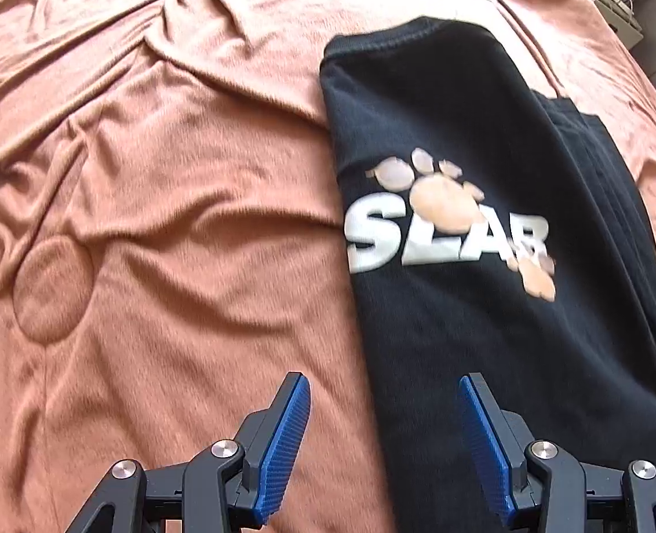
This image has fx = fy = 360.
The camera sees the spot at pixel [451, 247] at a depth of 166 mm.
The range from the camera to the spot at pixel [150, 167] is 177 mm.
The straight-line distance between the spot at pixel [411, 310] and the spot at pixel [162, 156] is 157 mm.
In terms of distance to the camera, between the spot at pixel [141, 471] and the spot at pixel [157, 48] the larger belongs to the spot at pixel [157, 48].
